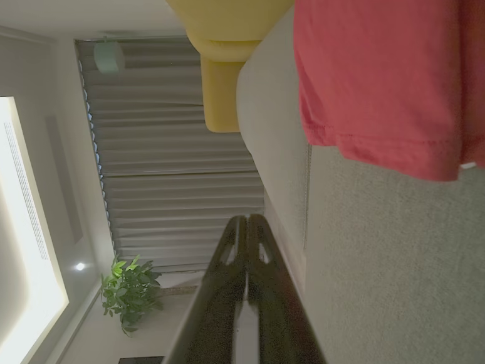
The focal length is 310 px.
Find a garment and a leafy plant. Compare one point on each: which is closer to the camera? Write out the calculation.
Garment: pixel (398, 26), depth ≈ 12.7 cm
Leafy plant: pixel (131, 285), depth ≈ 338.8 cm
Depths: 12.7 < 338.8
Answer: garment
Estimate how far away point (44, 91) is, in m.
3.110
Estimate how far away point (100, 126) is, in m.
3.575
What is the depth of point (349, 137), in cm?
19.5
